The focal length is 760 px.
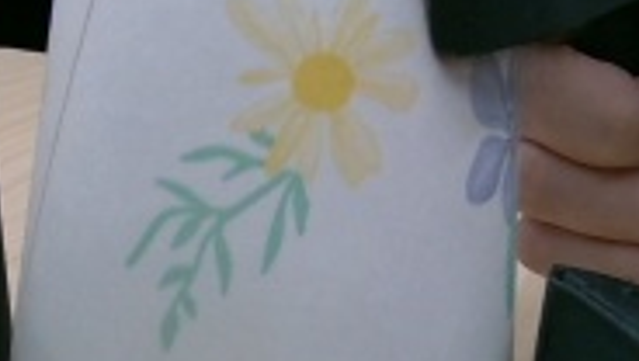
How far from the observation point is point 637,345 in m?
0.084

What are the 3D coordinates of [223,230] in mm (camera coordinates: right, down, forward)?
(-10, 5, 76)

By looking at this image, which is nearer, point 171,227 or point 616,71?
point 171,227

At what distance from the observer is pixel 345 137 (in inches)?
3.03

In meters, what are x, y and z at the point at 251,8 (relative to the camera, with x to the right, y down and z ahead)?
(-0.007, -0.016, 0.074)

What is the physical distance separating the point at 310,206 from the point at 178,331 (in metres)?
0.019

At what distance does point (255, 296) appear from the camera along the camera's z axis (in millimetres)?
76

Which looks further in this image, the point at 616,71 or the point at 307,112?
the point at 616,71

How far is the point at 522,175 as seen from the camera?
0.176 metres

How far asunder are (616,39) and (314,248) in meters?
0.109

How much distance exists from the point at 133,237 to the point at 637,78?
12.2 centimetres

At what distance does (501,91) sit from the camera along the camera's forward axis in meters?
0.088

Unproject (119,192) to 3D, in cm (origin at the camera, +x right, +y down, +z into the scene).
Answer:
(-2.1, 0.1, 7.7)

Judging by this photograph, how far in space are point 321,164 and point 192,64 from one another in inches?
0.63

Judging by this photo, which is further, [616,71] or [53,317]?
[616,71]

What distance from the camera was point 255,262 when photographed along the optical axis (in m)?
0.076

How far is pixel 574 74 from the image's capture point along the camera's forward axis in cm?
16.4

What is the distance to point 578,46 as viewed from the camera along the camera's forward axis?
167 millimetres

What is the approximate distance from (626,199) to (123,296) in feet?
0.406

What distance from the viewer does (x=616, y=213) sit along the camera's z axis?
0.170 meters
